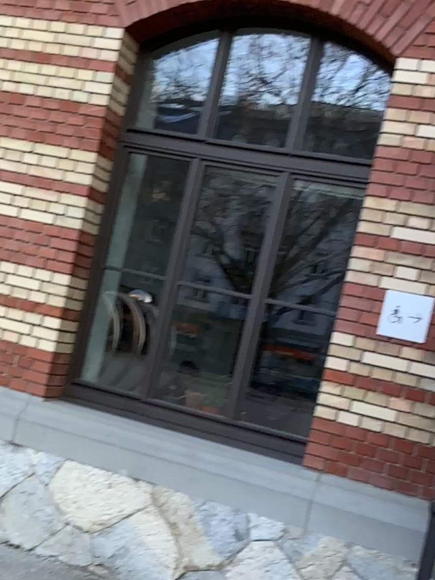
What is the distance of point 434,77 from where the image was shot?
487cm

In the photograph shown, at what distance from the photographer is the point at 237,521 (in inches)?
190

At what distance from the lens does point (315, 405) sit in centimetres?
487

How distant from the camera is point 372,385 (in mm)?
4791

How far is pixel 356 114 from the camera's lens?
500 centimetres

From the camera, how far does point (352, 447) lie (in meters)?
4.78

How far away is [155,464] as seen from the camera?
4.90 m

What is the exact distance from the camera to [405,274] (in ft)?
15.8
